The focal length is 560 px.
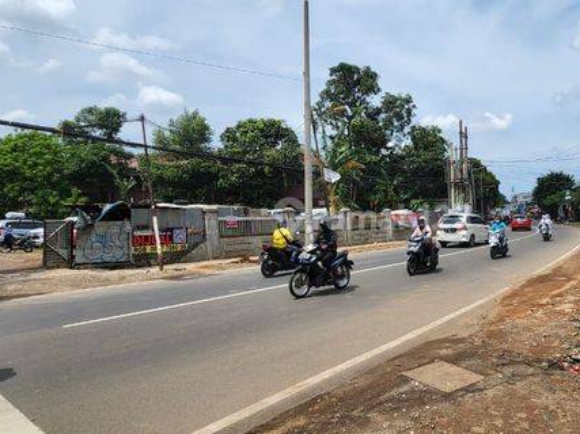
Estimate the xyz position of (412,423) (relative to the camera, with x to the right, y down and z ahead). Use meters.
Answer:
(0.87, 1.47, 3.89)

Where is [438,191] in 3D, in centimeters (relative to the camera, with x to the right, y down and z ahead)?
(1558, -266, 5752)

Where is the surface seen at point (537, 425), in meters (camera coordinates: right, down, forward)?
(1.71, 1.45, 3.70)

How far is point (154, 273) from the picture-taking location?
17.9 m

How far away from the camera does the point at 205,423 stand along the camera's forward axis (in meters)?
4.33

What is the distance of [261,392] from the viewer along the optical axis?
16.5 feet

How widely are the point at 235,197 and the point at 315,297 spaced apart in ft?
118

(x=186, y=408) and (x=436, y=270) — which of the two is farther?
(x=436, y=270)

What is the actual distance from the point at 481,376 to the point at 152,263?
55.2ft

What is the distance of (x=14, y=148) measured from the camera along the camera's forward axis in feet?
131

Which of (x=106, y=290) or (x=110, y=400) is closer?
(x=110, y=400)

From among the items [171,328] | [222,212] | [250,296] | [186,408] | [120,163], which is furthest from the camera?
[120,163]

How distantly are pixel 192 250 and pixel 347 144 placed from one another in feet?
76.7

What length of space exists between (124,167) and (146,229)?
28.9 meters

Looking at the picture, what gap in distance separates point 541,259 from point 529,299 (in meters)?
9.21

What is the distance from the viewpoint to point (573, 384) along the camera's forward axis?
449cm

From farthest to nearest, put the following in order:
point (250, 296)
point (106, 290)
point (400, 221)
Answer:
point (400, 221), point (106, 290), point (250, 296)

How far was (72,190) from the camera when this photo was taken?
4144 centimetres

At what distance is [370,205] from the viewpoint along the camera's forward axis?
1959 inches

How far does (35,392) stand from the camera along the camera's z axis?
5366mm

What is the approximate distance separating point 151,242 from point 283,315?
41.4 ft

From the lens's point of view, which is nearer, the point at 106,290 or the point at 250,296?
the point at 250,296

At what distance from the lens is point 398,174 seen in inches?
2022
